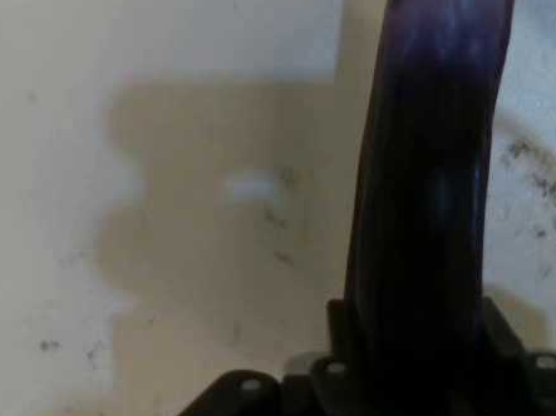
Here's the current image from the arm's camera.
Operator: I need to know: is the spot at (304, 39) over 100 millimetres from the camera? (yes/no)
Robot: Yes.
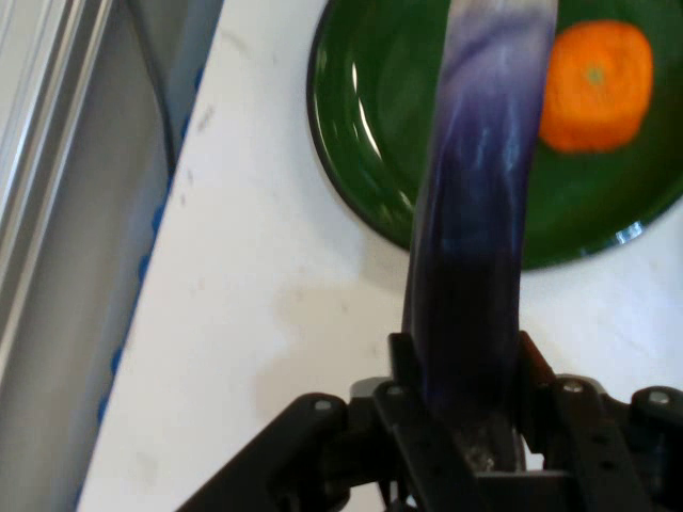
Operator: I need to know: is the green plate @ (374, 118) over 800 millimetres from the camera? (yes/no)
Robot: No.
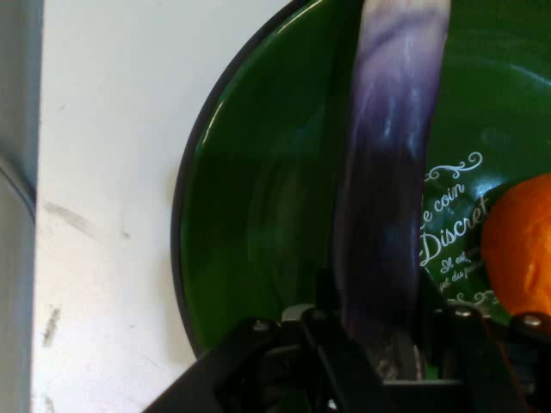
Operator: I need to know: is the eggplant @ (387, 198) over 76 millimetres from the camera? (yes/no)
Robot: Yes.
